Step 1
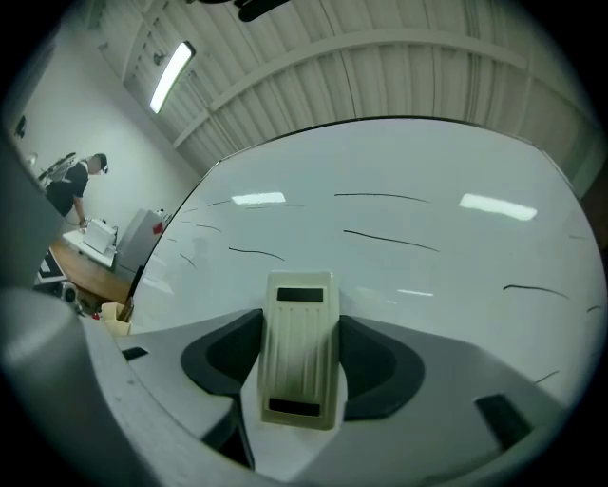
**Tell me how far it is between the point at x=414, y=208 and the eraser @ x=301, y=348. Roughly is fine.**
Around 16 centimeters.

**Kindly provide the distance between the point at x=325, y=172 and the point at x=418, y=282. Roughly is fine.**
Around 20 centimeters.

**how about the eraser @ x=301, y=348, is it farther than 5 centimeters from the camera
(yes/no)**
Yes.

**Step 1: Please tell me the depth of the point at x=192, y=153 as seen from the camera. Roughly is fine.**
Around 197 centimeters.

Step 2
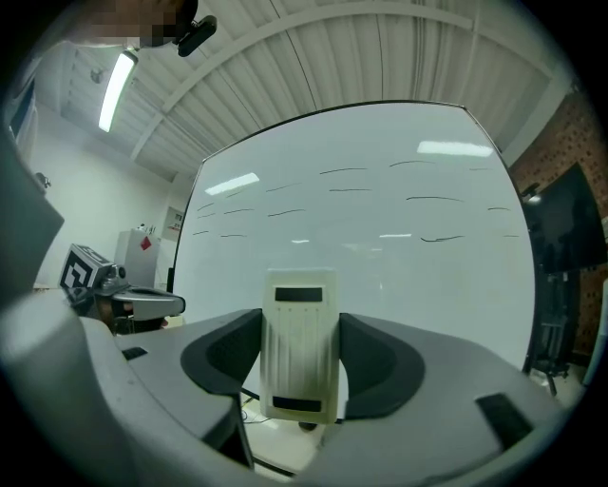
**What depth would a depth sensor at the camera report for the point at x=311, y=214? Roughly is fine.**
Around 32 centimeters.

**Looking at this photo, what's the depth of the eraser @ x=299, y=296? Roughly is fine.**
Around 9 centimeters.

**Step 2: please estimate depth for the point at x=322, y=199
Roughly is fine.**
Around 32 centimeters.

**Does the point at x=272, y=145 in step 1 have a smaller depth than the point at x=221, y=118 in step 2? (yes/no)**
Yes.

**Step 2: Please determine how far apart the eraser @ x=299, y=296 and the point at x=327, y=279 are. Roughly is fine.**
Around 2 centimeters.

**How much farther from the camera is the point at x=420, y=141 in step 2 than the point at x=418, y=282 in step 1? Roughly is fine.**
17 centimeters.

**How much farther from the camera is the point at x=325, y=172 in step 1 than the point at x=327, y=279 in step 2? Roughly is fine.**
12 centimeters.

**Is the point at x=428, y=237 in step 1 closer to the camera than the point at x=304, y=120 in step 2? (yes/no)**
Yes.

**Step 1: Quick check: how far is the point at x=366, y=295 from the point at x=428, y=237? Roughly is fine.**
Around 8 centimeters.

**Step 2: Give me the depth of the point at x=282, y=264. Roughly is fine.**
Around 31 centimeters.

